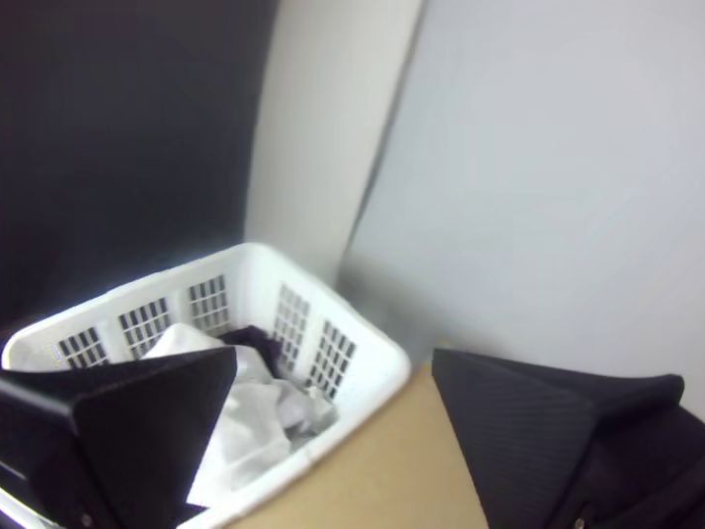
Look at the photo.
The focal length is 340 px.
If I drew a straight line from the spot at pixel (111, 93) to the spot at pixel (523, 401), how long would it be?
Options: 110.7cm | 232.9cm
110.7cm
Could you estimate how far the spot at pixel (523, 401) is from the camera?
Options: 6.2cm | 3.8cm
6.2cm
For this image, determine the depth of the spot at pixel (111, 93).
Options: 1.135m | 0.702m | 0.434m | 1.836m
0.702m
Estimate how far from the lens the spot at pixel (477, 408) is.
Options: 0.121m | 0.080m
0.080m
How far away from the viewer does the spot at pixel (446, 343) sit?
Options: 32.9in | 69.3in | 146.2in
32.9in
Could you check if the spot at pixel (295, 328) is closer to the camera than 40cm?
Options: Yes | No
No
